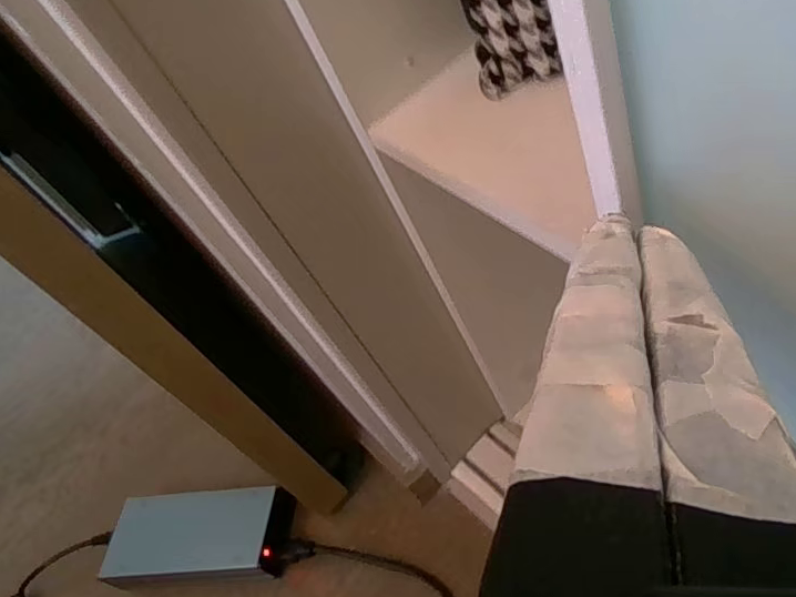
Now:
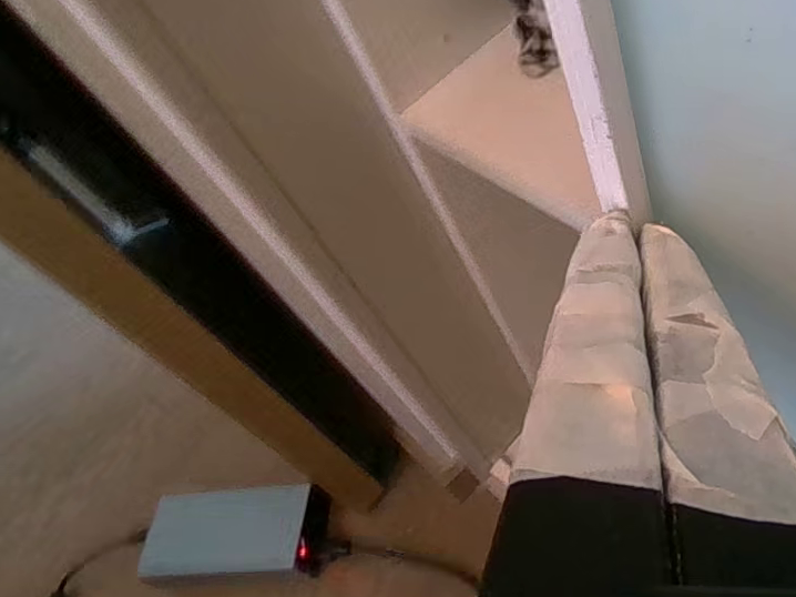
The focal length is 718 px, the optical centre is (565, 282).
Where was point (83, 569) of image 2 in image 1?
[44, 572]
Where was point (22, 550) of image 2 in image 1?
out of view
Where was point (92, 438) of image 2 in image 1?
[57, 443]
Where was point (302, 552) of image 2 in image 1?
[265, 553]
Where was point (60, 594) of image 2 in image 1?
[20, 596]
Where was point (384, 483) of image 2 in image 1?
[348, 486]
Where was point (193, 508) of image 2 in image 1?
[159, 511]
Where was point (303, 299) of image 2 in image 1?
[273, 304]
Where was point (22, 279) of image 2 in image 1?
out of view
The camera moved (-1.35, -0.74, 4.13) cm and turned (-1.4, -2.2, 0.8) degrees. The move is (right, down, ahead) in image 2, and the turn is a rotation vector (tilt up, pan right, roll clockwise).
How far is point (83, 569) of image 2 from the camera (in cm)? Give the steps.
In image 1: (44, 572)
Lens distortion: small
With the camera's turn undone = (44, 572) rotated by (1.4, 2.2, -0.8) degrees = (93, 551)
Parallax in y = 551 - 569 = -18 px
Pixels from centre = 551 - 282 = 269 px
Depth = (focal length * move down - pixels from centre * move ahead) / parallax = (718 * (-0.74) - 269 * 4.13) / (-18) = (-531.32 - 1110.97) / (-18) = -1642.29 / (-18) = 91.2 cm
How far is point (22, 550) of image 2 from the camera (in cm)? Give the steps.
In image 1: out of view, so can't triangulate
Estimated depth: about 96.7 cm
